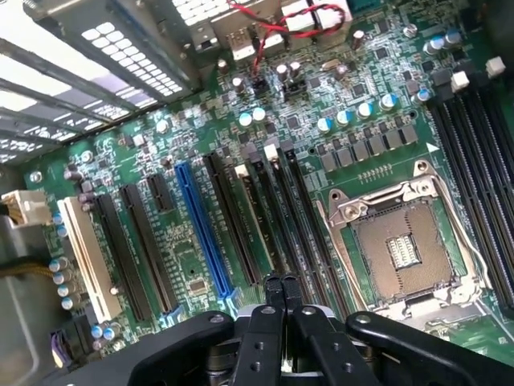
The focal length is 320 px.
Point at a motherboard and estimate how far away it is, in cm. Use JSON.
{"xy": [318, 168], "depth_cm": 20.4}
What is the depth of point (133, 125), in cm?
21.7
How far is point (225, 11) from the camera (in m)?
0.17
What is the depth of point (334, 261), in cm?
20.3
